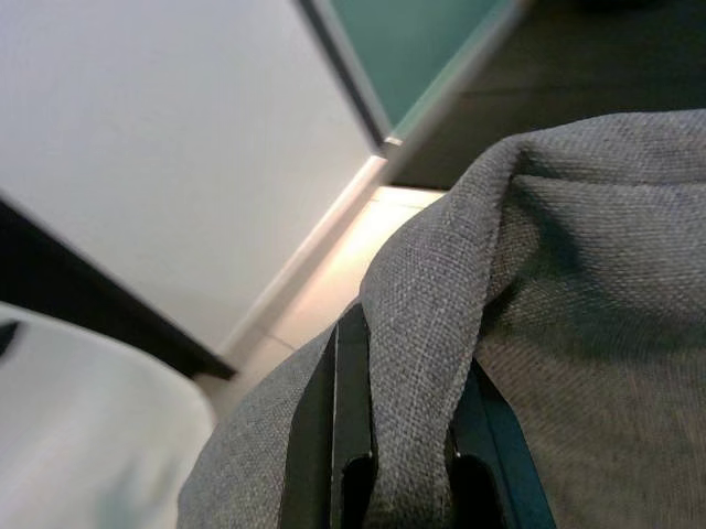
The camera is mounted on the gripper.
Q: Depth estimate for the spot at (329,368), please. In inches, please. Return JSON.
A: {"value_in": 3.0}
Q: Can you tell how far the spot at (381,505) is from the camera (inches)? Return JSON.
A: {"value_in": 2.4}
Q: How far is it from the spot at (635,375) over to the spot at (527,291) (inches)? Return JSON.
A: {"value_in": 1.1}
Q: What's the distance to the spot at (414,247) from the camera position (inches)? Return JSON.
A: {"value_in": 3.2}
